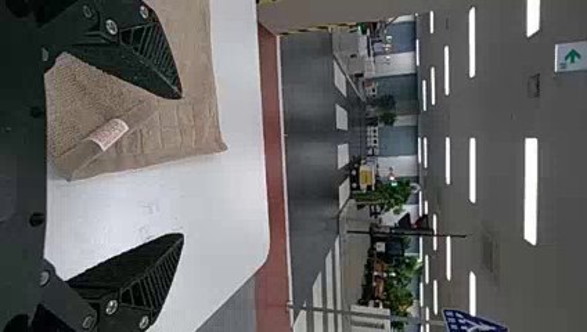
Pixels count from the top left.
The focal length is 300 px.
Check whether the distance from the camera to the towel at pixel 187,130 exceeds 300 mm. yes
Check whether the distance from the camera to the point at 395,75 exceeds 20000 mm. no
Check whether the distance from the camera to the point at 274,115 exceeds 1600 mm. yes
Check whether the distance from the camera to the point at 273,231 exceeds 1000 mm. yes
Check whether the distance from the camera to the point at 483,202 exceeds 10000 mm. no
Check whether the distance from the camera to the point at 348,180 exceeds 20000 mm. no
